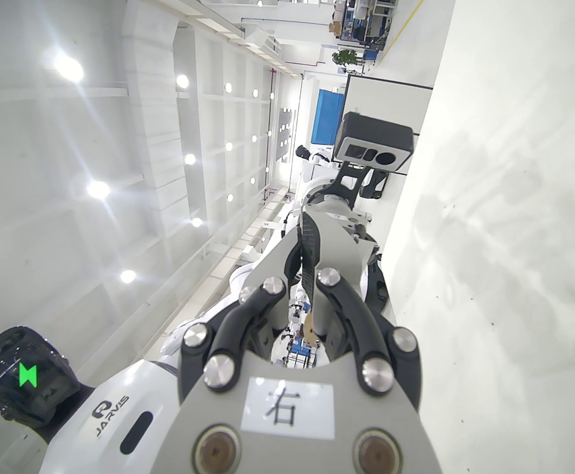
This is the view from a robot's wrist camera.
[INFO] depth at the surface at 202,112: 13.2 ft.
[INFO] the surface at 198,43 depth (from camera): 11.7 ft.
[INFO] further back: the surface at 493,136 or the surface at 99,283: The surface at 99,283.
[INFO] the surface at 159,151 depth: 10.9 ft.
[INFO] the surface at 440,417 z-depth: 0.8 ft.
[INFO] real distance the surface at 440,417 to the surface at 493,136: 1.1 ft.
